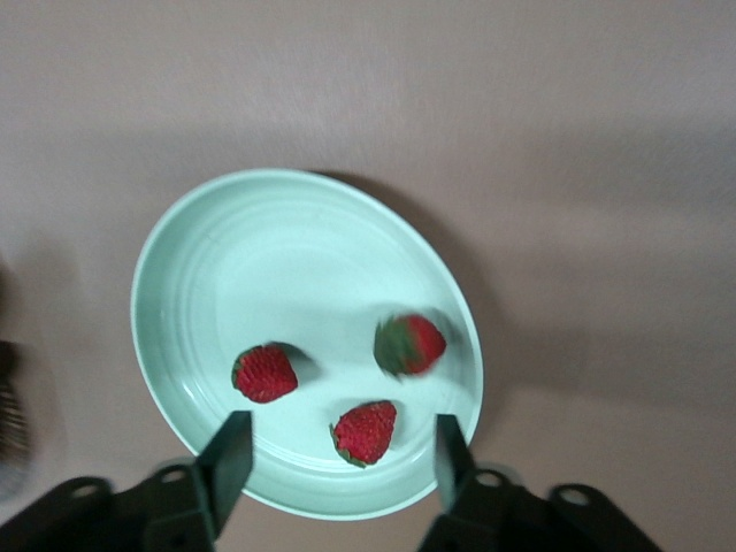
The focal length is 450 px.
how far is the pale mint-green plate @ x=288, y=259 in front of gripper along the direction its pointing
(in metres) 0.081
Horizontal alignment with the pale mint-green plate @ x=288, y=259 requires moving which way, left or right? left
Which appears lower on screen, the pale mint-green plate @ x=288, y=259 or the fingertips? the fingertips
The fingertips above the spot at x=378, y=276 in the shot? no
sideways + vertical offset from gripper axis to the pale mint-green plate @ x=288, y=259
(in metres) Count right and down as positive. [-0.035, -0.067]
